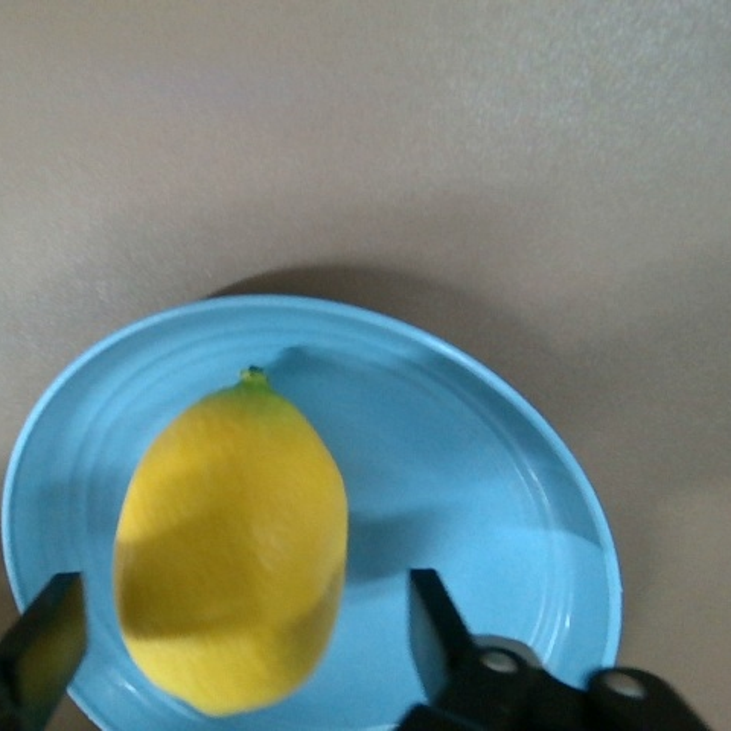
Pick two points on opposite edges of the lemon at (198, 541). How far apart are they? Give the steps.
True size ~ 6.1 cm
Edges: (116, 541), (346, 541)
Size in pixels = 346 - 116 = 230 px
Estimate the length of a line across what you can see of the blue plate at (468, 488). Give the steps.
True size ~ 17.6 cm
Edges: (3, 518), (598, 506)
Size in pixels = sqrt((598 - 3)**2 + (518 - 506)**2) = 595 px
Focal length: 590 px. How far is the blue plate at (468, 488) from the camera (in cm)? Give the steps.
Distance from the camera = focal length * true size / size in pixels = 590 * 17.6 / 595 = 17.5 cm
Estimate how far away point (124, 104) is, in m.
0.175
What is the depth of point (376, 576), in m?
0.192
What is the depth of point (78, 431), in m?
0.187
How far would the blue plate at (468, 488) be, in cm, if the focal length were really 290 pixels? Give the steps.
Distance from the camera = focal length * true size / size in pixels = 290 * 17.6 / 595 = 8.6 cm
